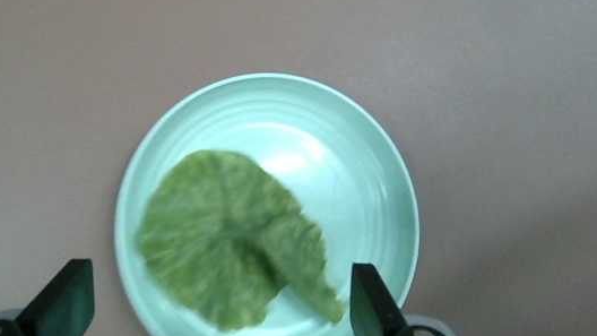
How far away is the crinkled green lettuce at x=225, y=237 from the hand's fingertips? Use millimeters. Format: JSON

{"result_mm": 124}

